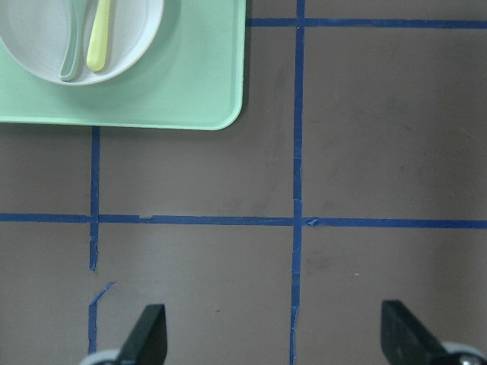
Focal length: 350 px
**Question:** How far ahead of your fingertips is the plate at (34, 30), counting only the way the gripper faces? Report lengths in centimeters.
**Answer:** 27.6

**Question:** In the gripper's frame of reference, is the plate at (34, 30) up or down from the jaws' axis, and how much? Report lengths in centimeters. Use signs: + is down.
**Answer:** -21.1

**Question:** how much do we shift the wrist sideways to center the fingers on the plate at (34, 30)
Report lengths in centimeters. Use signs: + is right.
**Answer:** -26.4

